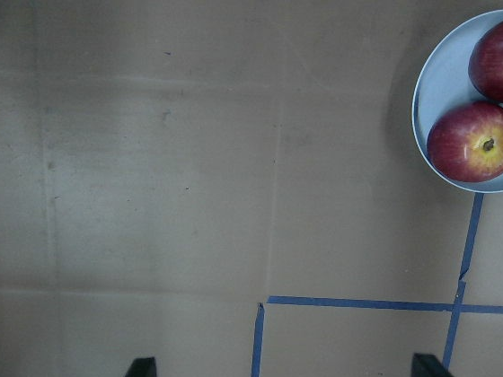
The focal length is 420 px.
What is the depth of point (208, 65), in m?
0.429
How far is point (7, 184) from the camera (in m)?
0.456
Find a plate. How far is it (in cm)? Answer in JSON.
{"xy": [445, 87], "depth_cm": 43.1}
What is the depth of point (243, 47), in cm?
42.6
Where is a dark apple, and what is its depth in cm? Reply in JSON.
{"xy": [473, 143], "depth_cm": 38.5}
